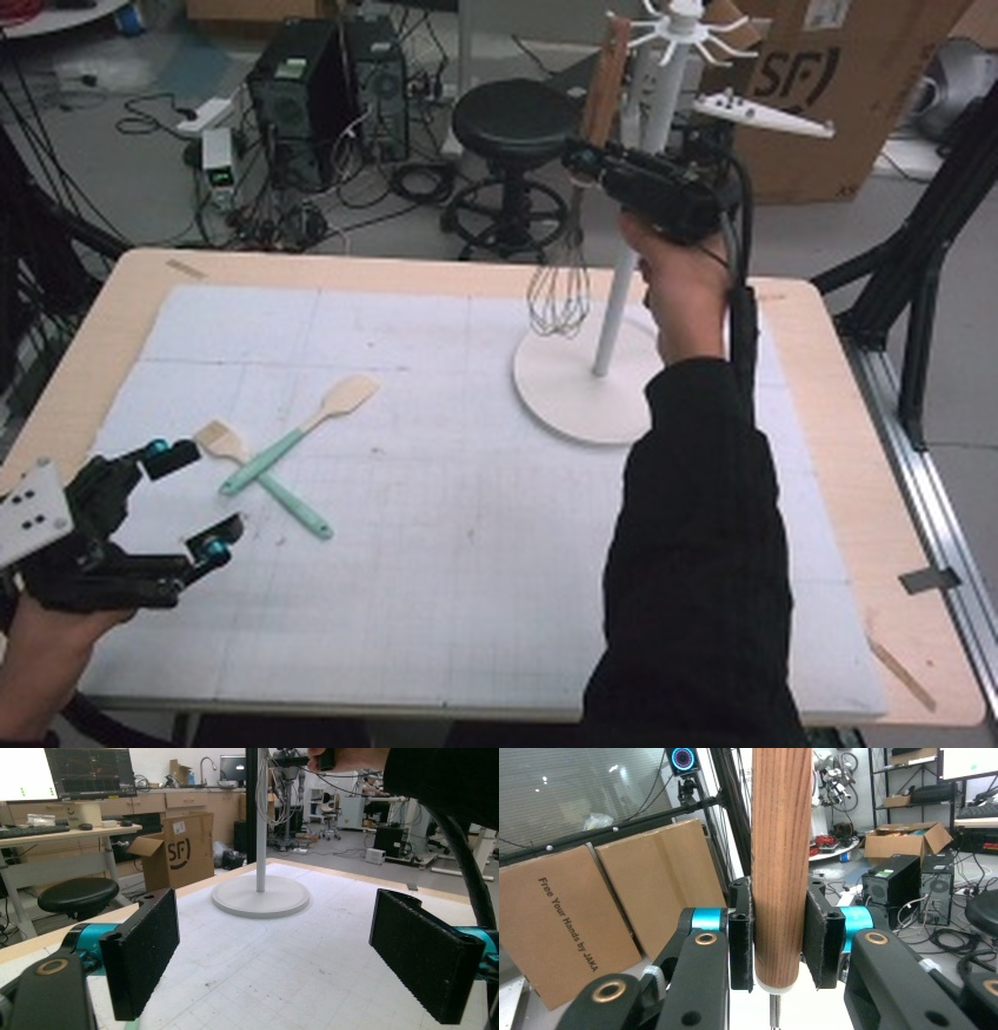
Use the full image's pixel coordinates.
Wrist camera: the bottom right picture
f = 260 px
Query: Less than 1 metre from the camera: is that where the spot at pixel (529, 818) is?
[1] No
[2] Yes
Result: 1
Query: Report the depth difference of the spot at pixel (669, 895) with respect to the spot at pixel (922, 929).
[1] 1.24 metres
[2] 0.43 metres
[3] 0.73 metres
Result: 2
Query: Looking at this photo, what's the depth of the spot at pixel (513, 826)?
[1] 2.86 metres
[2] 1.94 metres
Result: 2
